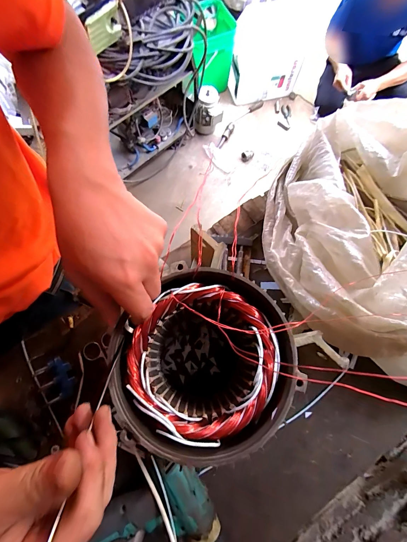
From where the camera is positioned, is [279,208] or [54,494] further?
[279,208]

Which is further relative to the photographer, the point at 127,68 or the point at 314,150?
the point at 127,68

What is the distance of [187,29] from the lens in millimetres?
1091

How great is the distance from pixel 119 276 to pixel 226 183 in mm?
1465

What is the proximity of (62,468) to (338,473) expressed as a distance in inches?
18.01

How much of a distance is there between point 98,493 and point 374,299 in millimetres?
300

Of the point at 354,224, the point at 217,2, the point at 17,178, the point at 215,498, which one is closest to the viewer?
the point at 17,178

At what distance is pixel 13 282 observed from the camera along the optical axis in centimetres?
35.3

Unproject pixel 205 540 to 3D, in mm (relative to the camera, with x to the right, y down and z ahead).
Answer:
(2, 353, 362)

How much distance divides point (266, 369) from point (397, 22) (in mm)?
1885

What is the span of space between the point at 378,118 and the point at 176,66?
1001 mm

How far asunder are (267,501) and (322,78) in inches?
78.58

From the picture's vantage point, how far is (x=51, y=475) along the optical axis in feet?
0.49

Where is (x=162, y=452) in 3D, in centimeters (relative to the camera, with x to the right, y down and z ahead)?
(-3.7, 16.4, 25.0)

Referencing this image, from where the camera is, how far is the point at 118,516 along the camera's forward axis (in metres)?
0.35

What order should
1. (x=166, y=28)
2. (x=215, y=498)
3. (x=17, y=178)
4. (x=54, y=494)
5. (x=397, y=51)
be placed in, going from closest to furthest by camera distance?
(x=54, y=494) < (x=17, y=178) < (x=215, y=498) < (x=166, y=28) < (x=397, y=51)

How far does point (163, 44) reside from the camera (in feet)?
3.37

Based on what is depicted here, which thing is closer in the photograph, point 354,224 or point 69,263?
point 69,263

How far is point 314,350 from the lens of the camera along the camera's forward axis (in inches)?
12.49

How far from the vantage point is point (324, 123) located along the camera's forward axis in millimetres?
460

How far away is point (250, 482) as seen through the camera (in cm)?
43.1

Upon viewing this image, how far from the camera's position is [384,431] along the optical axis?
0.45 meters

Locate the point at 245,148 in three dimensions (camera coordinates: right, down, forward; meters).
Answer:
(0.245, -0.717, 1.615)
